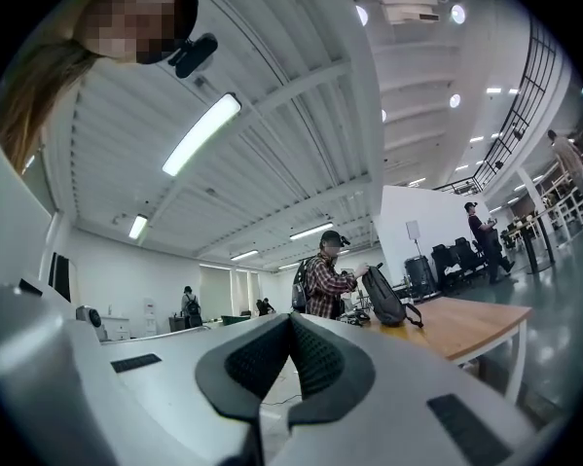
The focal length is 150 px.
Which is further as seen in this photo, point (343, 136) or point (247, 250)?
point (247, 250)

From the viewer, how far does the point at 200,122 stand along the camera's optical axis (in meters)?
1.057

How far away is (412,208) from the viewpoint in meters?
3.561

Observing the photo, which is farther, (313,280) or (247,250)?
(247,250)

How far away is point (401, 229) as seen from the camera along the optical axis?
11.264 feet

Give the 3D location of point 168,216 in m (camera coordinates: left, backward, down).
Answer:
(2.716, -2.704, -0.398)

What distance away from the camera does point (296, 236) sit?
397.2 centimetres

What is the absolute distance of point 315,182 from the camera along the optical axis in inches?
104.46

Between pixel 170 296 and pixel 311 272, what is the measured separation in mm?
4781

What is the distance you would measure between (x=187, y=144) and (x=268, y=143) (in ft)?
3.333

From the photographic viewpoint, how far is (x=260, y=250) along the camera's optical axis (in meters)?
5.288

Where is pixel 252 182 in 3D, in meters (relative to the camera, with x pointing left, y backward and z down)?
(0.664, -2.417, -0.872)

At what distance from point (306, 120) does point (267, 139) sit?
558mm

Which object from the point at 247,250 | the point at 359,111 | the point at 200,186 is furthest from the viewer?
the point at 247,250

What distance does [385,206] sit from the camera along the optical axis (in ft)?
12.627

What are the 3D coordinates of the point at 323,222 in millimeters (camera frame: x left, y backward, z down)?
(-915, -4131, -308)

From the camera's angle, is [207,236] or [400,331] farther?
[207,236]

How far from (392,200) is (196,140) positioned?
4802mm

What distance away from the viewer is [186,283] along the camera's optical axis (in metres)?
4.098

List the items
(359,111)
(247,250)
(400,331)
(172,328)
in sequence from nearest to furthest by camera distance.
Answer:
(400,331), (359,111), (172,328), (247,250)

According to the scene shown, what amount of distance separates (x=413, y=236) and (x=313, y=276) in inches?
116.75

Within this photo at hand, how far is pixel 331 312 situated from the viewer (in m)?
1.035

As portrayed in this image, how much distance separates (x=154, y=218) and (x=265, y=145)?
103.09 inches
